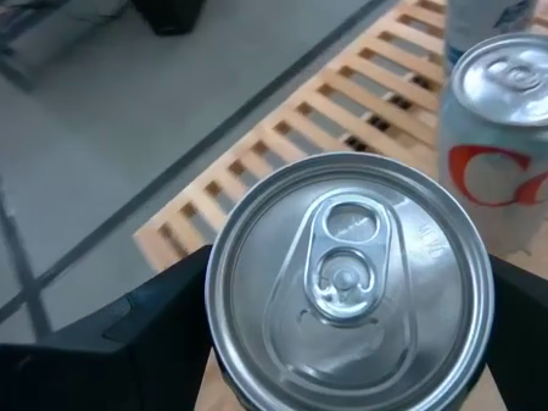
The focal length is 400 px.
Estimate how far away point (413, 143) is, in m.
0.31
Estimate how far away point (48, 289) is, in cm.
162.1
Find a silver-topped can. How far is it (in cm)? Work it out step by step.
Pixel: (348, 290)
Edge pixels: (207, 281), (491, 281)
Apparent size = 491 - 207 = 284 px
Physical size ≈ 5.4 cm
Distance = focal length · physical size / apparent size = 400 · 5.4 / 284 = 7.6 cm
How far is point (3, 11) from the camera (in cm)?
239.0
